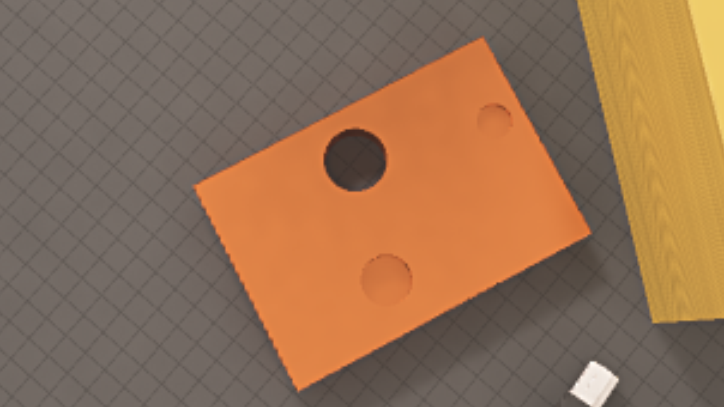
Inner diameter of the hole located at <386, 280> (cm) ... 1.9 centimetres
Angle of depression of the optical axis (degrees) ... 84°
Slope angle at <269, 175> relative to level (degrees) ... 0°
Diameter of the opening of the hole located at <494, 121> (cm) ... 1.4 centimetres
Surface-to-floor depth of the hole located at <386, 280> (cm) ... 1.0 centimetres
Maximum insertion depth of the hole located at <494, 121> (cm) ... 0.4 centimetres
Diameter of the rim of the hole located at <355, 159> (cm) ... 2.4 centimetres
